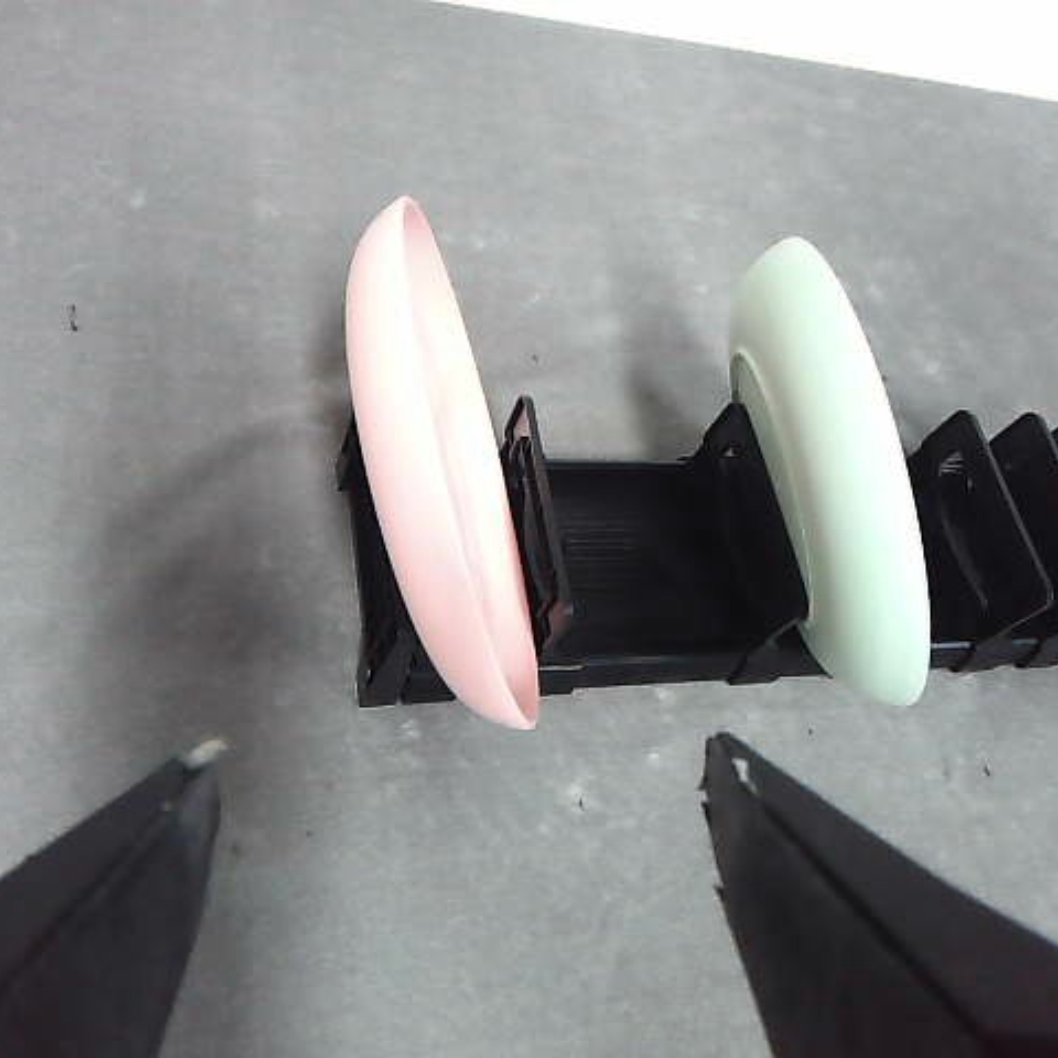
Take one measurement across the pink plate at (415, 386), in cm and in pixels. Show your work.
True size ≈ 16.5 cm
Opposite edges: (378, 217), (487, 717)
Size in pixels = sqrt((487 - 378)^2 + (717 - 217)^2) = 512 px
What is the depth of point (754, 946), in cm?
10.6
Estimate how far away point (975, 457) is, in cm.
49.7
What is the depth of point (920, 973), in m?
0.07
